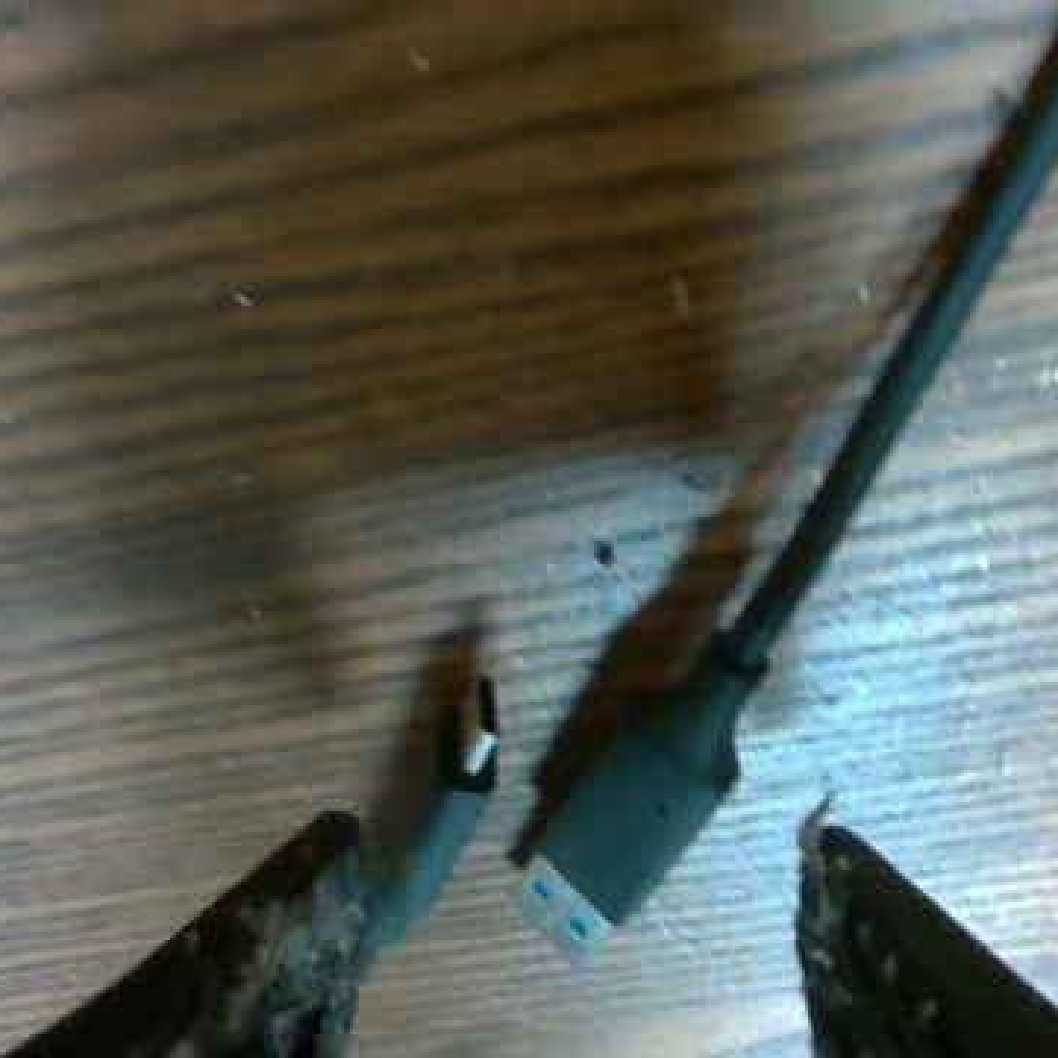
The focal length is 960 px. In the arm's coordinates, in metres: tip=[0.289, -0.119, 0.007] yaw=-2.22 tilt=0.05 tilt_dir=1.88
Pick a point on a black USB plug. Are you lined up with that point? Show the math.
Black USB plug: pixel (656, 783)
Spot straight below the gripper: (590, 793)
Gap right in the picture ≈ 0.007 m
Gap up in the picture ≈ 0.003 m
Picture right, in the arm's axes = (cos(yaw), sin(yaw)) = (cos(-2.22), sin(-2.22)) = (-0.605, -0.797)
Picture up, in the arm's axes = (-sin(yaw), cos(yaw)) = (0.797, -0.605)
Move = gap right × picture right + gap up × picture up = 0.007 × (-0.605, -0.797) + 0.003 × (0.797, -0.605) = (-0.002, -0.007) m
Goal = tip + move = (0.289, -0.119) + (-0.002, -0.007) = (0.287, -0.126) m
Length of the move = √((-0.002)² + (-0.007)²) = 0.007 m
Lined up (within 0.02 m)? 0.007 < 0.02, so yes
